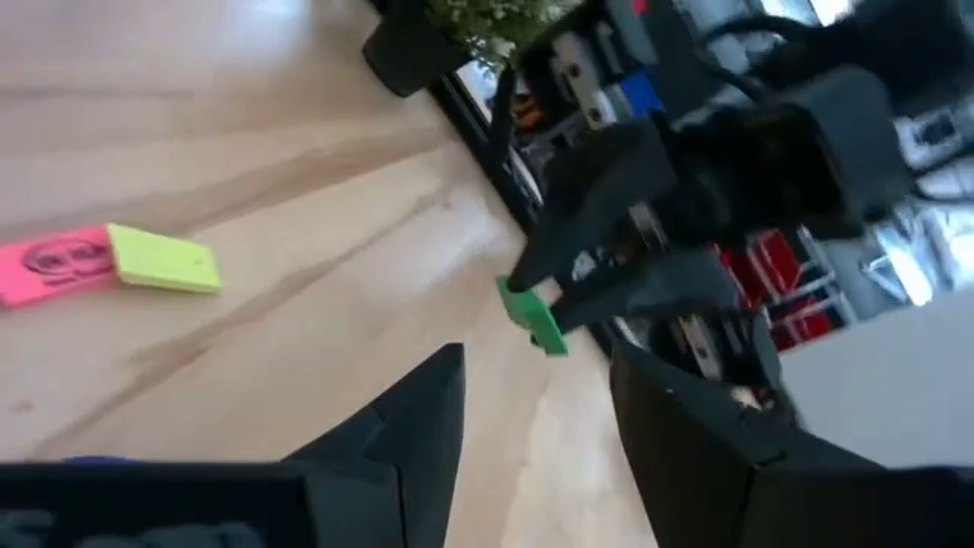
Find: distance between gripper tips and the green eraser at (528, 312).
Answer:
0.060 m.
